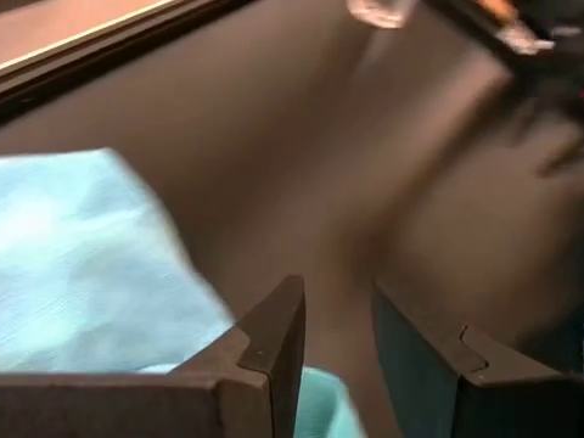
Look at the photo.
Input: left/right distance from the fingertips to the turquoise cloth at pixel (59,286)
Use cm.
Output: 14.0 to the left
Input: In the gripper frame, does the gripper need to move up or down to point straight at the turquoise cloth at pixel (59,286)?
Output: down
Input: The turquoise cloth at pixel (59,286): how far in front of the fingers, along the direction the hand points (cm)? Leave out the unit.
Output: 8.6
